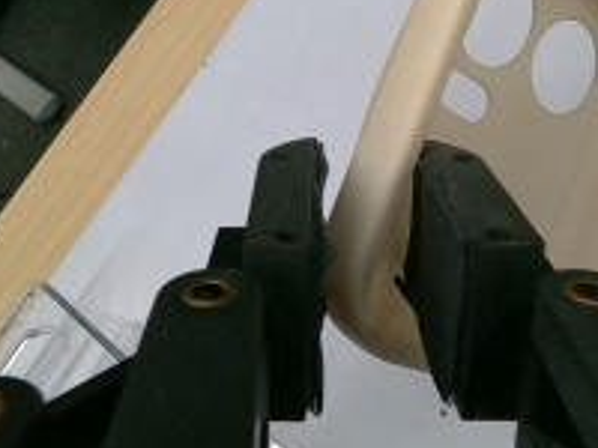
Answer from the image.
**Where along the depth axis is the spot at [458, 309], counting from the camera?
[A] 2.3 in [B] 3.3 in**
B

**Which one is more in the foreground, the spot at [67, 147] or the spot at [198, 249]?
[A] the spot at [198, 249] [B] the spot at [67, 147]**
A

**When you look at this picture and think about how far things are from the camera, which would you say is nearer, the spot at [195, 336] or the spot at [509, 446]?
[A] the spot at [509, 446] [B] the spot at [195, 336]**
B

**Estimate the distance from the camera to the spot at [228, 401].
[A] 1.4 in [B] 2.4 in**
B

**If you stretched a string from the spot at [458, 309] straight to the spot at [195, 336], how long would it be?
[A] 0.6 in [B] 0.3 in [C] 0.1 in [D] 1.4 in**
D

